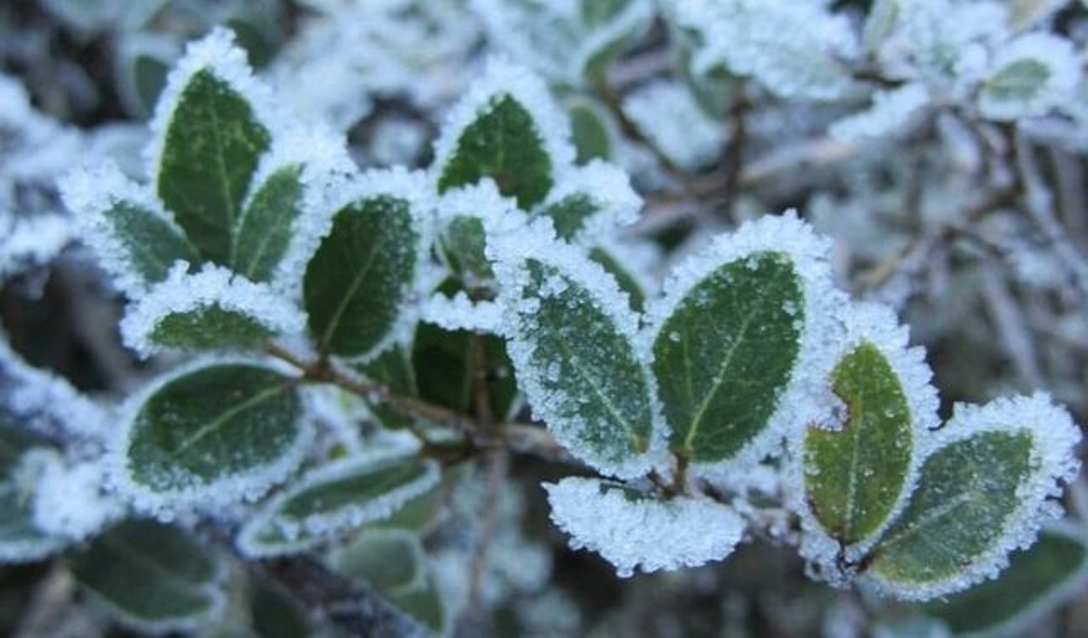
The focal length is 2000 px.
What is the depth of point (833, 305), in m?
0.241
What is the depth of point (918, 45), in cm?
30.2
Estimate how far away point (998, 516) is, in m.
0.237
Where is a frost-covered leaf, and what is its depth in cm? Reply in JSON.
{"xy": [577, 353], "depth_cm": 24.1}
